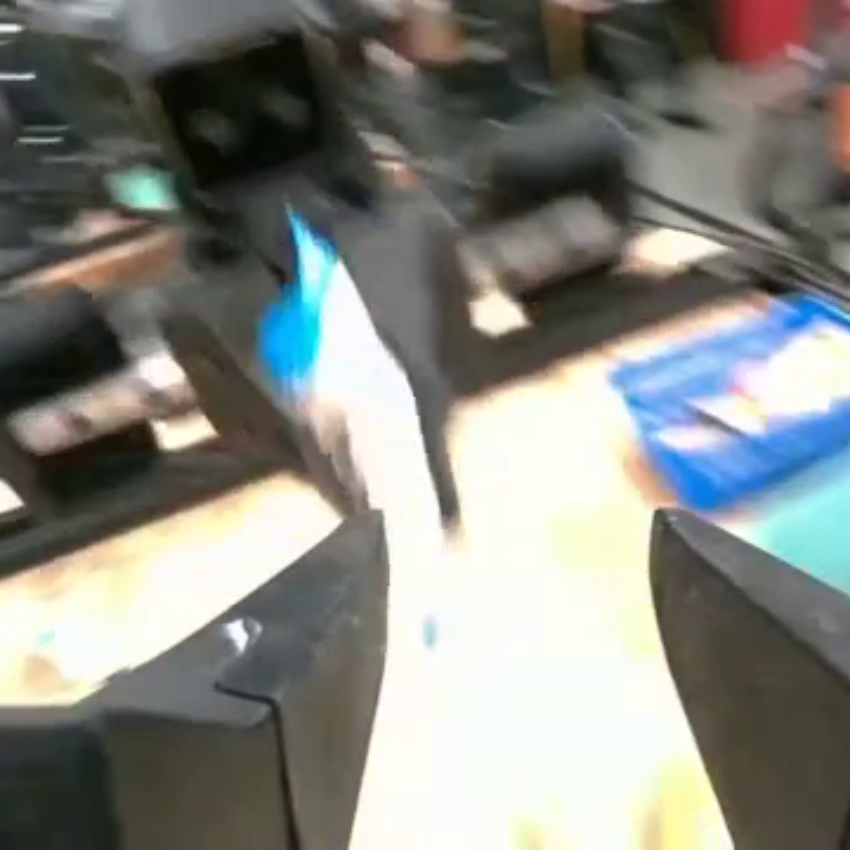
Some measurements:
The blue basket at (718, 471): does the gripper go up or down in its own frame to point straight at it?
Down
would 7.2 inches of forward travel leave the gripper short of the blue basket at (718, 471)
Yes
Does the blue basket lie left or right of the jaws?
Right
